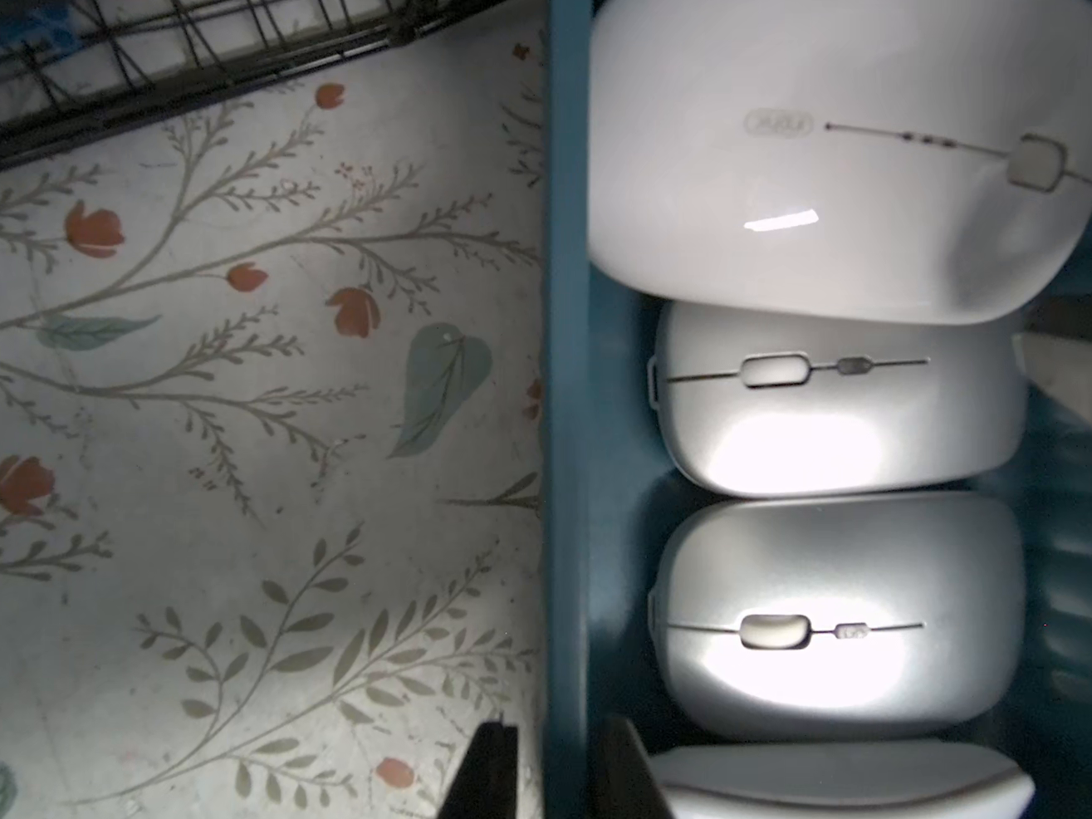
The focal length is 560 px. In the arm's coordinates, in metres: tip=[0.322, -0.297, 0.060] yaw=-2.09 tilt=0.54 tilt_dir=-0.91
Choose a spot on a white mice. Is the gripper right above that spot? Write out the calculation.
White mice: pixel (858, 105)
Spot straight below the gripper: (544, 747)
Gap right in the image ≈ 0.055 m
Gap up in the image ≈ 0.105 m
Image right, in the arm's axes = (cos(yaw), sin(yaw)) = (cos(-2.09), sin(-2.09)) = (-0.496, -0.868)
Image up, in the arm's axes = (-sin(yaw), cos(yaw)) = (0.868, -0.496)
Move = gap right * image right + gap up * image up = 0.055 * (-0.496, -0.868) + 0.105 * (0.868, -0.496) = (0.064, -0.100) m
Target = tip + move = (0.322, -0.297) + (0.064, -0.100) = (0.386, -0.397) m
Distance to move = sqrt(0.064^2 + (-0.100)^2) = 0.119 m
Lined up (within 0.02 m)? 0.119 >= 0.02, so no
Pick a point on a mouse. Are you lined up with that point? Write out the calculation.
Mouse: pixel (836, 613)
Spot straight below the gripper: (544, 747)
Gap right in the image ≈ 0.072 m
Gap up in the image ≈ 0.013 m
Image right, in the arm's axes = (cos(yaw), sin(yaw)) = (cos(-2.09), sin(-2.09)) = (-0.496, -0.868)
Image up, in the arm's axes = (-sin(yaw), cos(yaw)) = (0.868, -0.496)
Move = gap right * image right + gap up * image up = 0.072 * (-0.496, -0.868) + 0.013 * (0.868, -0.496) = (-0.024, -0.069) m
Target = tip + move = (0.322, -0.297) + (-0.024, -0.069) = (0.298, -0.366) m
Distance to move = sqrt((-0.024)^2 + (-0.069)^2) = 0.073 m
Lined up (within 0.02 m)? 0.073 >= 0.02, so no
